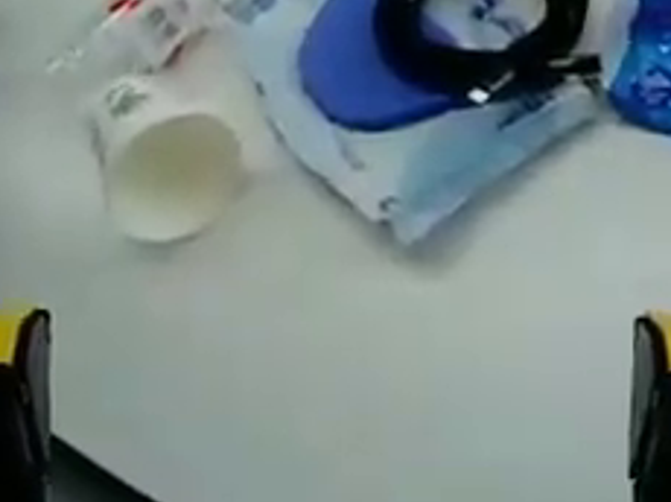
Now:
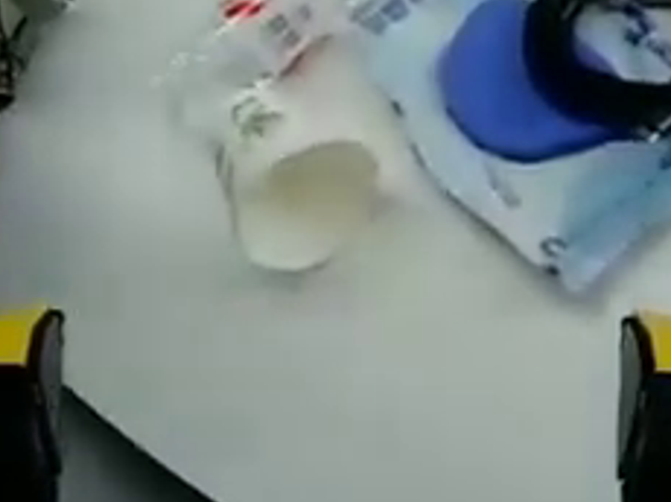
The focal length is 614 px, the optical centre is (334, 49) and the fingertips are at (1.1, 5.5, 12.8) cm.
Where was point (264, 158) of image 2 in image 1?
[127, 133]
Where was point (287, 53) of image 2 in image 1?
[166, 46]
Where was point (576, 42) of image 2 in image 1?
[423, 19]
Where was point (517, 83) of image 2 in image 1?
[369, 59]
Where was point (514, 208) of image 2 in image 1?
[359, 173]
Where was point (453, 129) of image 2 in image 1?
[309, 105]
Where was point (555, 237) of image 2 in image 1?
[393, 197]
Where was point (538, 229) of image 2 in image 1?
[378, 190]
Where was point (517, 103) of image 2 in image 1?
[368, 78]
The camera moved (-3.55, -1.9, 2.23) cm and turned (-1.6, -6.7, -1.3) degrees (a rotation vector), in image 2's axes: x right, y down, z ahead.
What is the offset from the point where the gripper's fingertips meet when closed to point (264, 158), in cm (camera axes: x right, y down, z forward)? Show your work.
Same point in image 1: (127, 133)
Lens distortion: too large to triangulate
Estimated depth ≈ 26.5 cm
Right of the camera = (x − centre x) × depth ÷ focal length = (264 − 334) × 26.5 ÷ 614 = -3.0 cm
Down from the camera = (y − centre y) × depth ÷ focal length = (158 − 49) × 26.5 ÷ 614 = 4.7 cm
From the fingertips = (right, down, depth) − fingertips = (-3.0, 4.7, 26.5) − (1.1, 5.5, 12.8) = (-4.1, -0.8, 13.7) cm
Between the fingers? no
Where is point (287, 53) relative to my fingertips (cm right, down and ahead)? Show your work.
Same point in image 1: (166, 46)
Lens distortion: too large to triangulate
Estimated depth ≈ 37.9 cm
Right of the camera = (x − centre x) × depth ÷ focal length = (287 − 334) × 37.9 ÷ 614 = -2.9 cm
Down from the camera = (y − centre y) × depth ÷ focal length = (53 − 49) × 37.9 ÷ 614 = 0.2 cm
From the fingertips = (right, down, depth) − fingertips = (-2.9, 0.2, 37.9) − (1.1, 5.5, 12.8) = (-4.0, -5.3, 25.1) cm
Between the fingers? no
